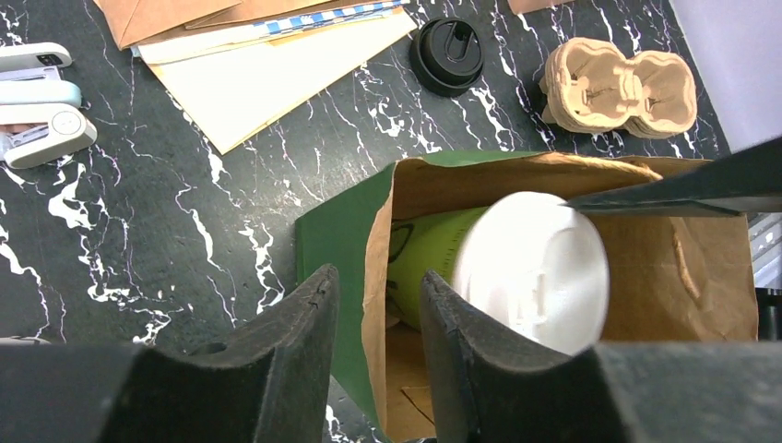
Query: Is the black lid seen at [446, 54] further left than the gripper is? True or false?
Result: false
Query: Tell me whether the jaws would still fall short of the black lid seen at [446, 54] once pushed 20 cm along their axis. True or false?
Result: true
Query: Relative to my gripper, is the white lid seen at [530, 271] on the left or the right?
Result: right
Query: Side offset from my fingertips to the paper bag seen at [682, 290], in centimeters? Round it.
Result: right by 17 cm
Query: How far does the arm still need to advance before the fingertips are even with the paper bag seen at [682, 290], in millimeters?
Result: 33 mm
